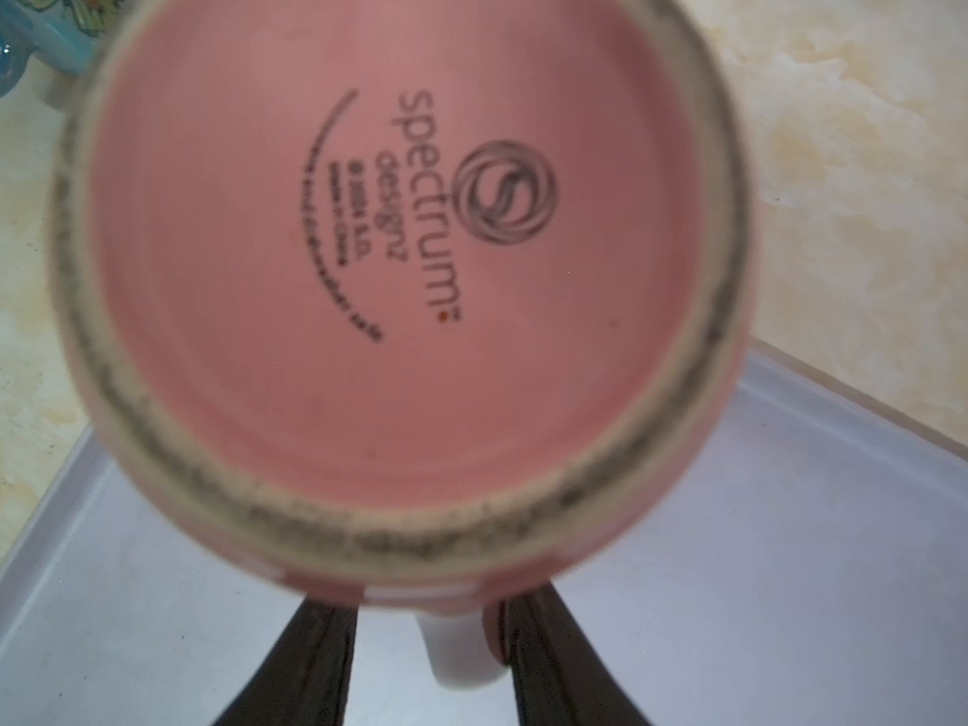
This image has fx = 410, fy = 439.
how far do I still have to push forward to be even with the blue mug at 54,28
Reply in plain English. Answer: For the fingertips to be even with the blue mug at 54,28, the arm must advance 0.119 m.
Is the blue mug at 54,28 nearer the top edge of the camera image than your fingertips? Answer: Yes.
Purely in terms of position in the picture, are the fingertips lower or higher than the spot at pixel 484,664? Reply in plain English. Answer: In the picture, the fingertips appear higher than the spot at pixel 484,664.
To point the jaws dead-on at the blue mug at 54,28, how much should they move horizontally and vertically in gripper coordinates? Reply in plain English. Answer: To line the gripper up with the blue mug at 54,28 in its own frame, it should move 0.136 m left and 0.119 m up.
